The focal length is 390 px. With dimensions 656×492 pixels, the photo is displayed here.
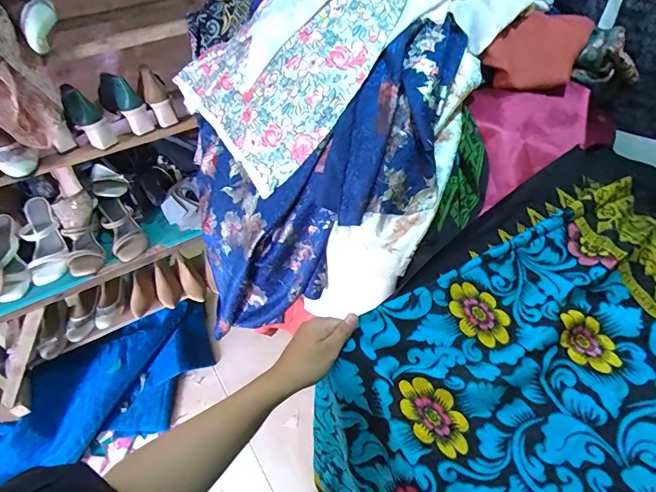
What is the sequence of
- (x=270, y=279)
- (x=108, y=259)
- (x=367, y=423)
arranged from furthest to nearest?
(x=108, y=259)
(x=270, y=279)
(x=367, y=423)

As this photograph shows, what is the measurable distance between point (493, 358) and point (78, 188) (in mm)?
1115

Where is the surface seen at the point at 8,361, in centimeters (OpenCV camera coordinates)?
(-103.9, 37.7, 124.7)

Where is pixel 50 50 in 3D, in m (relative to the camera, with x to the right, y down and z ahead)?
(-0.565, -0.398, 0.781)

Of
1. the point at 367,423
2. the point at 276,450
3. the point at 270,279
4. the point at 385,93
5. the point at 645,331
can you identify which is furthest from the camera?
the point at 276,450

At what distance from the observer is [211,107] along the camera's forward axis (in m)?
0.811

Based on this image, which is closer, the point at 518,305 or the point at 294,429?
the point at 518,305

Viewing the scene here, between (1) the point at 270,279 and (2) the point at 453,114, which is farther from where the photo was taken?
(1) the point at 270,279

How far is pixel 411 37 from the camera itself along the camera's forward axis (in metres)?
0.646

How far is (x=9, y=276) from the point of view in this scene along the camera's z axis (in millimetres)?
960

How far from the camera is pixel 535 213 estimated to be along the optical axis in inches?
23.73

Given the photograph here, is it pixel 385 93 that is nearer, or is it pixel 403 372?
pixel 403 372

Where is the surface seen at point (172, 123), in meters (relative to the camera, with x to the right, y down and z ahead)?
(-0.395, -0.309, 0.980)

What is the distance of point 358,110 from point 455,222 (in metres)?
0.245

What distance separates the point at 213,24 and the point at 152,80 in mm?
203

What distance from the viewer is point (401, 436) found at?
1.356 ft

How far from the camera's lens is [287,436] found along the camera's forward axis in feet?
4.234

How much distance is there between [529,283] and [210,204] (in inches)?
23.47

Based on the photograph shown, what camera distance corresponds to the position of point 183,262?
4.772 ft

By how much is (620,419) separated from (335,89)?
600mm

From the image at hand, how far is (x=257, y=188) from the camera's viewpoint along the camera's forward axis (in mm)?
708

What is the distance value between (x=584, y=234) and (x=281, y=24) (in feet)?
2.105

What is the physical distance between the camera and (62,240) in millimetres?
1005
